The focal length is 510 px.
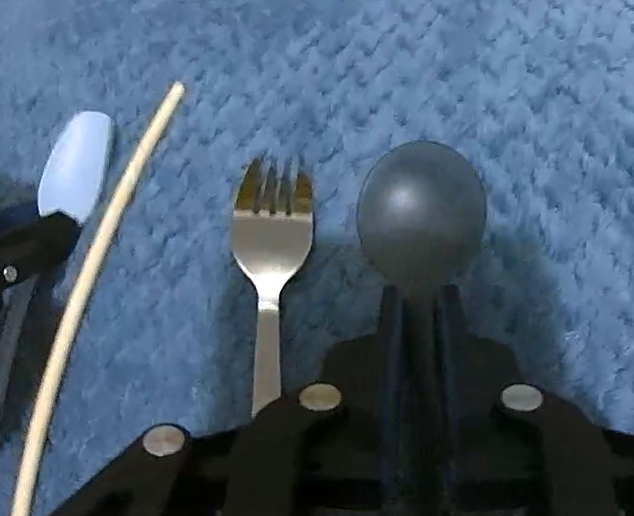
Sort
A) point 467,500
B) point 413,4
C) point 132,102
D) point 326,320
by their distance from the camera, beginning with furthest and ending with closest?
point 132,102
point 413,4
point 326,320
point 467,500

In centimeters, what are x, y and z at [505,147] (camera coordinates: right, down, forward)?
(5.9, -3.4, 14.8)

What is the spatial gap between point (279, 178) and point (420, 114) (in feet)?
0.171

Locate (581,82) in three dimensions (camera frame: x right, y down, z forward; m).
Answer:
(0.089, -0.058, 0.149)

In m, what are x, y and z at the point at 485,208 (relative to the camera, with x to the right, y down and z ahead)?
(0.046, -0.013, 0.135)

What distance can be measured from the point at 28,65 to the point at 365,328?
28.4 cm

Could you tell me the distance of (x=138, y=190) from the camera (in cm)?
19.0

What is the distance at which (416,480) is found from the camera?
4.57 inches

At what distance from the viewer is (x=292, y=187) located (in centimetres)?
16.5

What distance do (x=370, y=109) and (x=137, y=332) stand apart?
11.0 cm

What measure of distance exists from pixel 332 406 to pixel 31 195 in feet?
0.649

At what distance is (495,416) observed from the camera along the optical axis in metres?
0.075

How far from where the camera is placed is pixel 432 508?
112 millimetres

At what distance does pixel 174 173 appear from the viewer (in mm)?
187

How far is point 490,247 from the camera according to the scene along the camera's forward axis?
0.137 metres

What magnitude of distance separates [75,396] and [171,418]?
0.042 m

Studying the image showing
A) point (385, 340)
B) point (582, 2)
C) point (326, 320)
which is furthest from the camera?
point (582, 2)

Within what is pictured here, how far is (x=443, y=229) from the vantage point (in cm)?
13.0

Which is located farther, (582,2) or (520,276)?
(582,2)

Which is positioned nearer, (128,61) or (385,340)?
(385,340)

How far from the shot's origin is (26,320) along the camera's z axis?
0.181m

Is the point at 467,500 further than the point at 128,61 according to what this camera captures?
No
